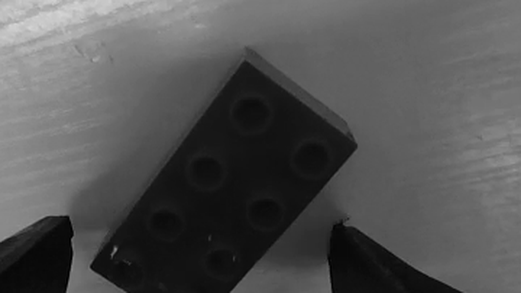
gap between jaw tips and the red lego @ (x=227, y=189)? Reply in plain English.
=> The distance separating the red lego @ (x=227, y=189) from the fingertips is 2.5 cm.
